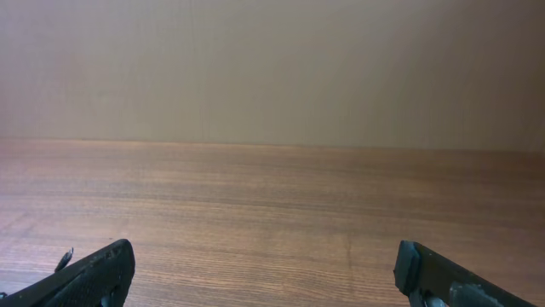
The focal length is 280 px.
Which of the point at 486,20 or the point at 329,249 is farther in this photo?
the point at 486,20

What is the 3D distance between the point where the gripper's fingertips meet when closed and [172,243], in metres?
0.302

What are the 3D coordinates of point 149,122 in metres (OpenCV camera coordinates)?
(-0.282, -0.071, 0.645)

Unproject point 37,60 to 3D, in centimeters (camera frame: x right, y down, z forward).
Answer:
(-51.7, -20.5, 60.7)

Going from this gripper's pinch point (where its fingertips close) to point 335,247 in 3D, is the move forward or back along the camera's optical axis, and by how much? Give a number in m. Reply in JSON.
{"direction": "forward", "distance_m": 0.250}

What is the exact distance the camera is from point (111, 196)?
1.496ft

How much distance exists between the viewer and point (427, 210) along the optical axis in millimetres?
407

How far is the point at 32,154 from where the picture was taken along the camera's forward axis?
0.607 m

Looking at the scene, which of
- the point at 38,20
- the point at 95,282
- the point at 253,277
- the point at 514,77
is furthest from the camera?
the point at 38,20

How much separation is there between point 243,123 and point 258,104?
0.057 metres

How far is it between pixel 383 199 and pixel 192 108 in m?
0.434

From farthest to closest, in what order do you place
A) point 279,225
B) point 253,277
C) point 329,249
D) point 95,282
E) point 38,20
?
point 38,20 > point 279,225 > point 329,249 > point 253,277 > point 95,282

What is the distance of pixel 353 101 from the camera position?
56.9cm

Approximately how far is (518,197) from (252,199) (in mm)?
419

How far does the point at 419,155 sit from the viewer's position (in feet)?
1.860

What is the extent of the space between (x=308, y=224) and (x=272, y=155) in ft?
0.733

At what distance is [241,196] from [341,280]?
0.669ft

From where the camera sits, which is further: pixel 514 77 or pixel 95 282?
pixel 514 77

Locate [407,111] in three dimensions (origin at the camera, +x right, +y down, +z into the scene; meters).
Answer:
(0.283, -0.085, 0.565)

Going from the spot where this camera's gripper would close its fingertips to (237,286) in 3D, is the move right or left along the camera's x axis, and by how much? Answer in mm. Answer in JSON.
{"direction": "left", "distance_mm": 35}

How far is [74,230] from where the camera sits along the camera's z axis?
0.382 meters

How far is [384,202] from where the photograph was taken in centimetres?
42.6

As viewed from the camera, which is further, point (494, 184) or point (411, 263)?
point (494, 184)

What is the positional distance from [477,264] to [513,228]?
105mm

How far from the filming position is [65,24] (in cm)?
56.6

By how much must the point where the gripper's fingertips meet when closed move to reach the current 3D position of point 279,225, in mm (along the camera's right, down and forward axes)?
(14, 66, 290)

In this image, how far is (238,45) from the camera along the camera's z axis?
54.8 cm
